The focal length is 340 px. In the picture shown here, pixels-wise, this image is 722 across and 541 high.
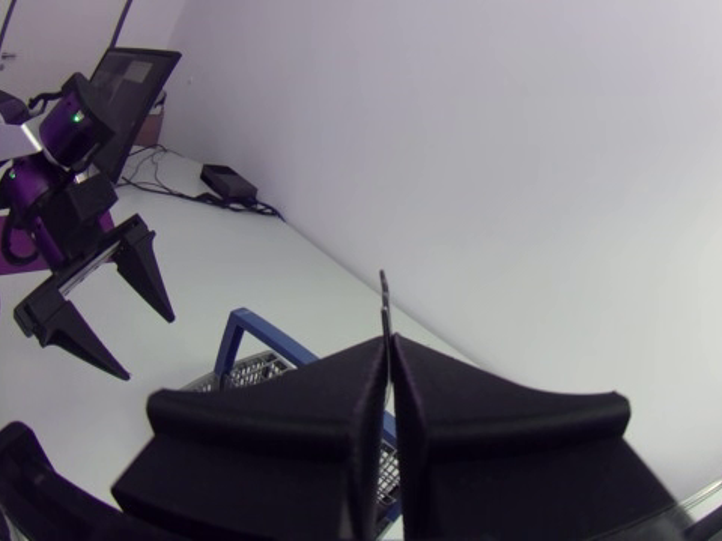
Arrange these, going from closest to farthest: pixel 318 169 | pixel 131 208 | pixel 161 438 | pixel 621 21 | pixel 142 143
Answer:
pixel 161 438 < pixel 621 21 < pixel 131 208 < pixel 318 169 < pixel 142 143

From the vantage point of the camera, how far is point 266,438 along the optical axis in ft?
0.125

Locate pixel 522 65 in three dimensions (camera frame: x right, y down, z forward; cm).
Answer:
(35.0, -45.6, 59.7)

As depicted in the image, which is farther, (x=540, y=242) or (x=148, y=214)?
(x=148, y=214)

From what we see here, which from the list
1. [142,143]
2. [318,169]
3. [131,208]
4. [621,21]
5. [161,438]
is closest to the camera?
[161,438]

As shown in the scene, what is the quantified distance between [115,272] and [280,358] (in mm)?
425

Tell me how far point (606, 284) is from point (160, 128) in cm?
238.9

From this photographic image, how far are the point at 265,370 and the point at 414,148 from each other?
2.085ft

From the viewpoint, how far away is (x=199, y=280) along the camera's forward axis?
25.36 inches

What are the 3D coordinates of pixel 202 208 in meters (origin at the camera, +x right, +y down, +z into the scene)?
(-0.484, -0.182, 0.948)

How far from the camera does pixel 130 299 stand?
50.1 centimetres

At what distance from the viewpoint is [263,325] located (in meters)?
0.277

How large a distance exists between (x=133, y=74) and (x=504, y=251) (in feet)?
3.733

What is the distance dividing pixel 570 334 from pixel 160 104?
1.607 metres

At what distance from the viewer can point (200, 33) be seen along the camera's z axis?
1.467 meters

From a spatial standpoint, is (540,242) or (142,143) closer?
(540,242)

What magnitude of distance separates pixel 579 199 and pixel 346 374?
27.45 inches

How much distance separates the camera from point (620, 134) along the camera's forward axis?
1.638 feet

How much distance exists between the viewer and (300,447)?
0.038 metres

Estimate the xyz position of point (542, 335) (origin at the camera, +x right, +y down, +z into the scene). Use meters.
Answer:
(0.391, 0.148, 0.662)

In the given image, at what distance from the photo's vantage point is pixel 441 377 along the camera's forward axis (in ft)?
0.215

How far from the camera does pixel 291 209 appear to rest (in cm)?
107.8

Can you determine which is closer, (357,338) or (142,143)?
(357,338)
